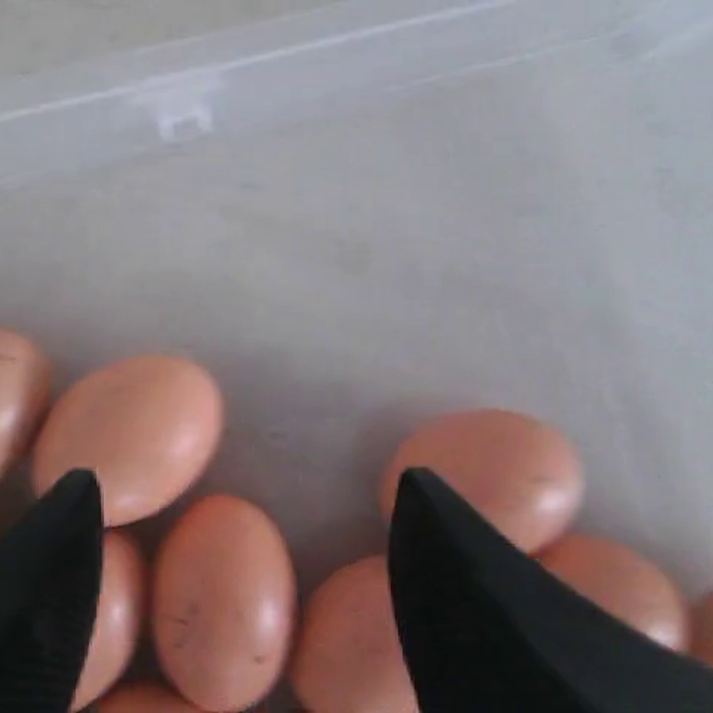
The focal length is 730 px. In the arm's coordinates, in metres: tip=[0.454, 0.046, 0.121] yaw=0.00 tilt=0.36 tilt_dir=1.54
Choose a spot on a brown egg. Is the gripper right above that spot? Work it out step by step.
Brown egg: at (140, 422)
Where the gripper would land: (238, 425)
Gap right in the picture ≈ -0.027 m
Gap up in the picture ≈ 0.006 m
Picture right, in the arm's axes = (cos(yaw), sin(yaw)) = (cos(0.00), sin(0.00)) = (1.000, 0.000)
Picture up, in the arm's axes = (-sin(yaw), cos(yaw)) = (0.000, 1.000)
Move = gap right * picture right + gap up * picture up = -0.027 * (1.000, 0.000) + 0.006 * (0.000, 1.000) = (-0.027, 0.006) m
Goal = tip + move = (0.454, 0.046) + (-0.027, 0.006) = (0.427, 0.052) m
Distance to move = sqrt((-0.027)^2 + 0.006^2) = 0.028 m
Lined up (within 0.02 m)? 0.028 >= 0.02, so no
